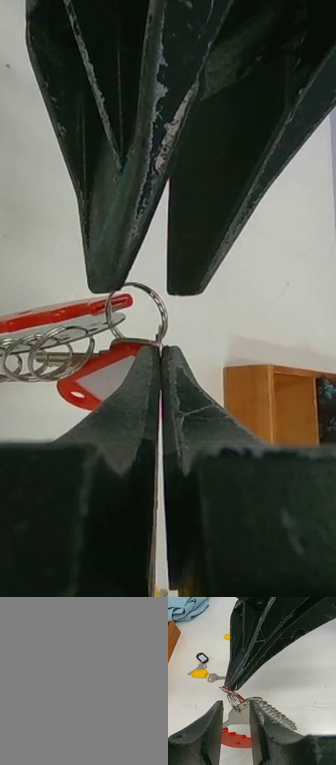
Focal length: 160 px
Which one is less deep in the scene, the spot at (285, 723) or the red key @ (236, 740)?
The spot at (285, 723)
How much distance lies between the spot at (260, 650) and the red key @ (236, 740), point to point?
About 5.7 in
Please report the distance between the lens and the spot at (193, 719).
About 12.9 in
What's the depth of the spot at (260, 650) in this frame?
About 5.3 in
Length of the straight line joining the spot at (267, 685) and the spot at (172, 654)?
About 11.8 in
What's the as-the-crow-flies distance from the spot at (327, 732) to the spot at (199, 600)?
About 20.6 in
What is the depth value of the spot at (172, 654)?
About 17.9 in
